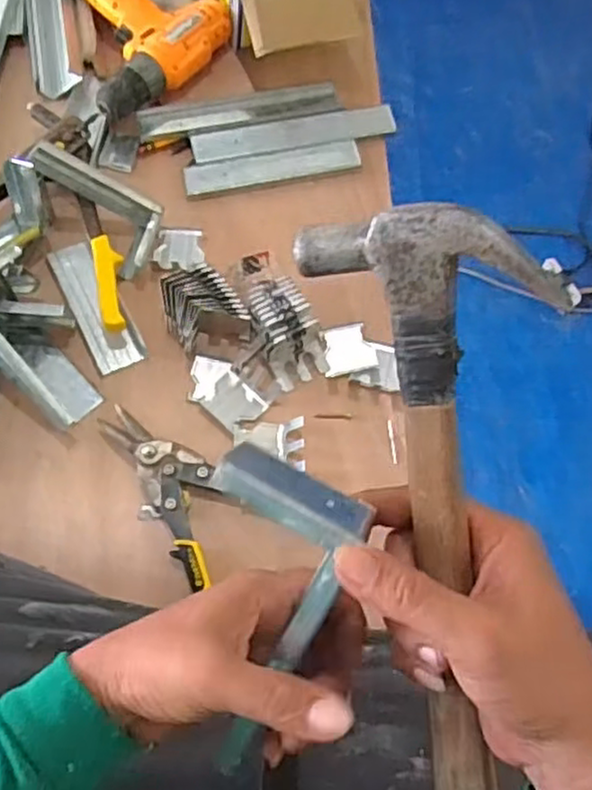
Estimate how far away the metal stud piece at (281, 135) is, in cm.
78.1
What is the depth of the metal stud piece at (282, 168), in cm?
77.5
